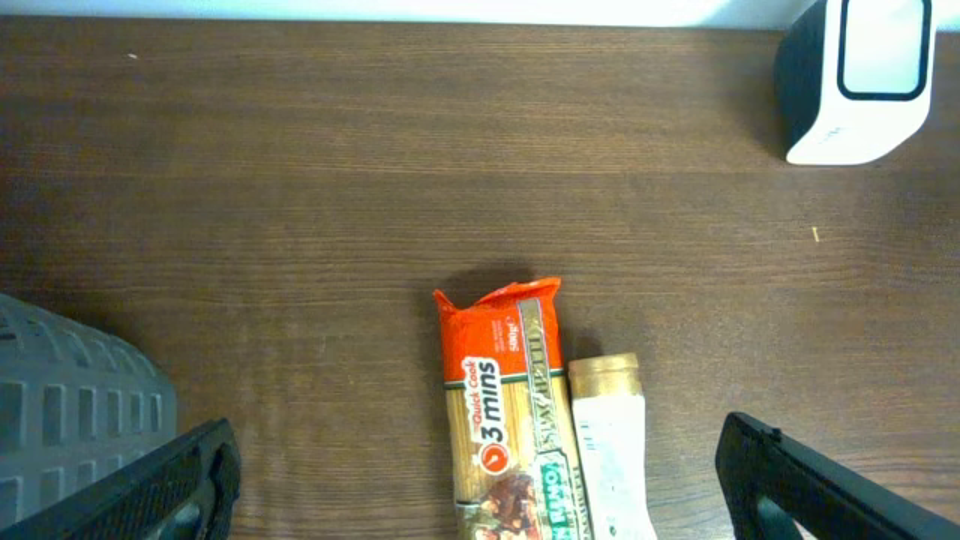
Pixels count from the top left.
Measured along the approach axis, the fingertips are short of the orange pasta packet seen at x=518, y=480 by 15.0 cm.
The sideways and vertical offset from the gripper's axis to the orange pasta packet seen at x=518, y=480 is 2.3 cm to the right and 18.6 cm down.
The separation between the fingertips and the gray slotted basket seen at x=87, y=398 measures 23.4 cm.
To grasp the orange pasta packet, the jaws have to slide right.
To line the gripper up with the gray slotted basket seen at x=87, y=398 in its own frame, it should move 18.9 cm to the left and 8.4 cm down.
